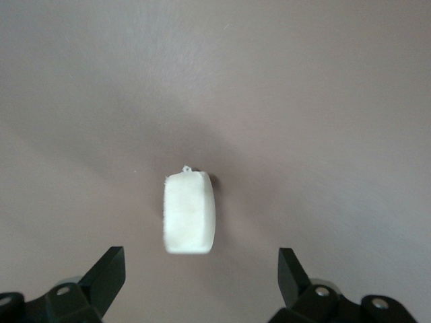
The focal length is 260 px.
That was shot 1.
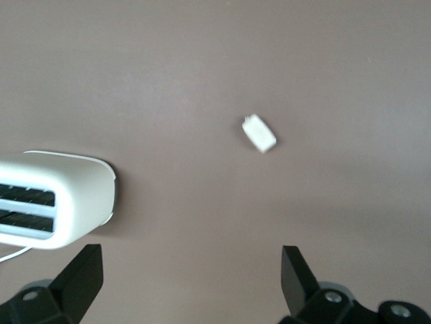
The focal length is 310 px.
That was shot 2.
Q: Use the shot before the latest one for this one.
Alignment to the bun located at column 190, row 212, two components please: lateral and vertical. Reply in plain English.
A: Approximately 11 mm left and 21 mm up.
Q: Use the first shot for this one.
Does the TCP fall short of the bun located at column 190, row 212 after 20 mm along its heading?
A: yes
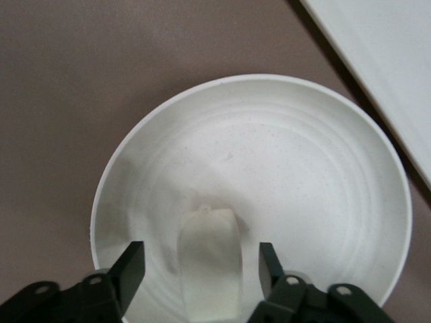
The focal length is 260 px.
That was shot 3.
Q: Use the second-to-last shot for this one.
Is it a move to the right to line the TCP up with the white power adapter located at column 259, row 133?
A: yes
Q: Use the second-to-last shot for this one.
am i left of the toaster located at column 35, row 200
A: no
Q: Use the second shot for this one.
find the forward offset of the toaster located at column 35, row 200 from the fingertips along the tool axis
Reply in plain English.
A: 330 mm or so.
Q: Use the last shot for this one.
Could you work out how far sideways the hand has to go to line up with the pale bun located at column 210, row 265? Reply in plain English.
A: 6 mm right, more or less.
